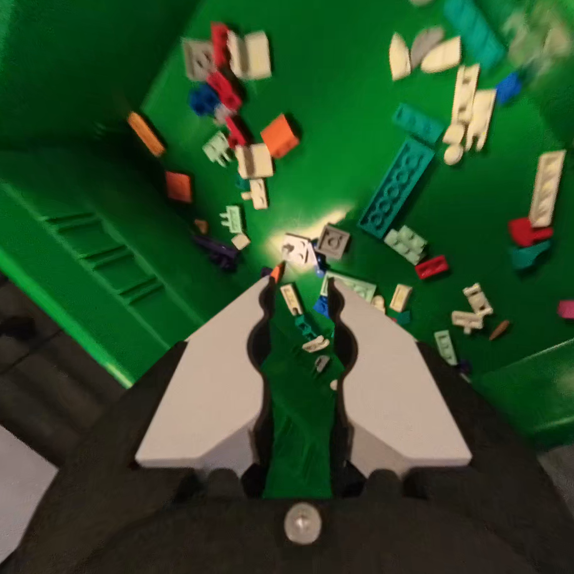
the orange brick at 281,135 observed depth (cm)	17
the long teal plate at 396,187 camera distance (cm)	16
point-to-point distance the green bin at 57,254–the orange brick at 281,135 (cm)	12
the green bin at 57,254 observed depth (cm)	15
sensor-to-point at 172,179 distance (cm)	21
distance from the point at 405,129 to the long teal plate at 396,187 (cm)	3
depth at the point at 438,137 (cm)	15
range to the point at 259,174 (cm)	19
